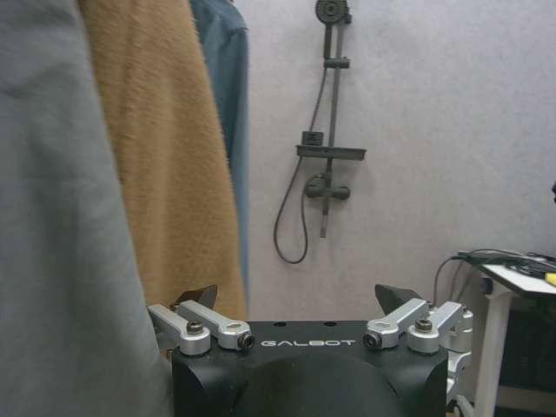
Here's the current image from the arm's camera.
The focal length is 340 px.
Relative to the camera, the spot at pixel (361, 110) sits at a depth of 1.43 meters.
Along the camera's viewing axis, the spot at pixel (281, 309) is 1.57 meters out.
From where the picture was taken, the spot at pixel (480, 175) is about 1.40 meters away.
